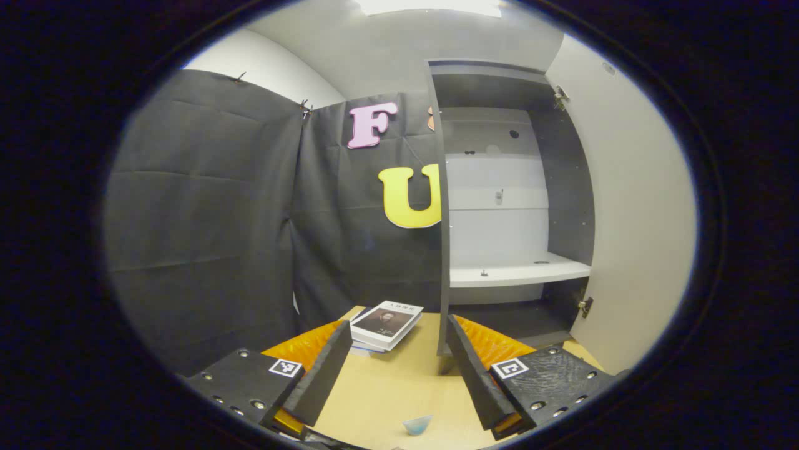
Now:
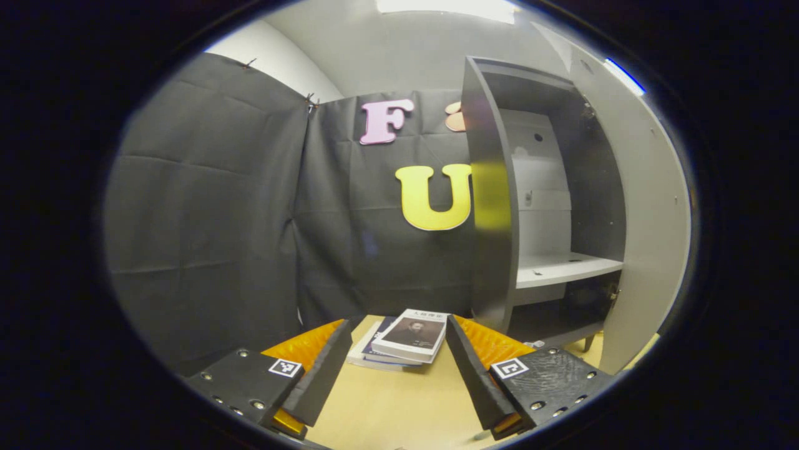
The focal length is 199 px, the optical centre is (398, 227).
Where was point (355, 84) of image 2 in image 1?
[351, 86]
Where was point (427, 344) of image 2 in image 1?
[389, 333]
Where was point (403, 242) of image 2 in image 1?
[386, 239]
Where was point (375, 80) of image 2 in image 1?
[370, 82]
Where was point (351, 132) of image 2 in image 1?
[340, 137]
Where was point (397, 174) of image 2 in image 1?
[380, 175]
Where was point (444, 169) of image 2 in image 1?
[424, 169]
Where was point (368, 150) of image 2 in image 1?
[355, 153]
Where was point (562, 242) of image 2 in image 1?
[537, 242]
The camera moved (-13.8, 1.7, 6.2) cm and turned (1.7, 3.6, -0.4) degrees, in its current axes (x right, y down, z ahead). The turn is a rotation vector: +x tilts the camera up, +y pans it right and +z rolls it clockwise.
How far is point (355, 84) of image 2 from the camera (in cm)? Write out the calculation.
Match in image 1: (351, 86)
Lens distortion: too large to triangulate
Depth: about 195.9 cm
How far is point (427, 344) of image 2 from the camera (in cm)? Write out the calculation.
Match in image 1: (389, 333)
Lens distortion: too large to triangulate
Depth: about 43.9 cm
